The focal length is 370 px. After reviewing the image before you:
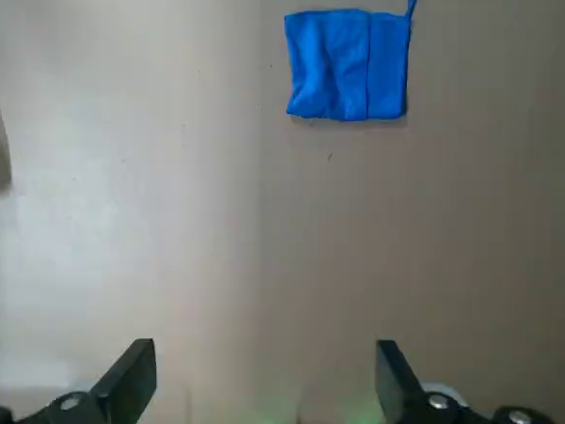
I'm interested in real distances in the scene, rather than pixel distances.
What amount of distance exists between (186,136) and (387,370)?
513 mm

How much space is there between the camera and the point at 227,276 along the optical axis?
62.2cm

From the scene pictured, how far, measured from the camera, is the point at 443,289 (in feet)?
2.013

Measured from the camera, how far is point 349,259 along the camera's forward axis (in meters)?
0.607

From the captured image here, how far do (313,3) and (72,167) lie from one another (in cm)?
43.9

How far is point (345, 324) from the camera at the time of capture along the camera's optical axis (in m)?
0.636

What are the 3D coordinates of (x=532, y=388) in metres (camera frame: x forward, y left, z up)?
(0.652, -0.446, -0.315)

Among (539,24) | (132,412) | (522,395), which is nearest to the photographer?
(132,412)

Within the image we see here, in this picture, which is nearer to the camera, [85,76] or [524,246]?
[85,76]

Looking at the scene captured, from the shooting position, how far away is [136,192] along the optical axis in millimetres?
593

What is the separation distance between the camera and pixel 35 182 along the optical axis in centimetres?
59.6

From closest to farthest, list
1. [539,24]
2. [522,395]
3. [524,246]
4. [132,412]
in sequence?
[132,412], [539,24], [524,246], [522,395]

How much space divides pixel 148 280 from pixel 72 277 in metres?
0.131

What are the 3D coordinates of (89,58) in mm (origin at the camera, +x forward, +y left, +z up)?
(547, 283, 225)

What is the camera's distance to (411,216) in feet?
1.922

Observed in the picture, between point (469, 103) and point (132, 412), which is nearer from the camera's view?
point (132, 412)

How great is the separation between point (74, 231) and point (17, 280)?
142mm

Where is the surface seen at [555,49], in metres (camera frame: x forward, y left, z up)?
(0.519, -0.387, 0.230)

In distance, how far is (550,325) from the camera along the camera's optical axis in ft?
2.039

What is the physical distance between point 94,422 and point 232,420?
69.4 cm

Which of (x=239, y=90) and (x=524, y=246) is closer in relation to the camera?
(x=239, y=90)

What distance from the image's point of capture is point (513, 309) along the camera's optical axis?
0.617 metres

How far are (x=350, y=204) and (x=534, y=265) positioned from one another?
1.050 ft
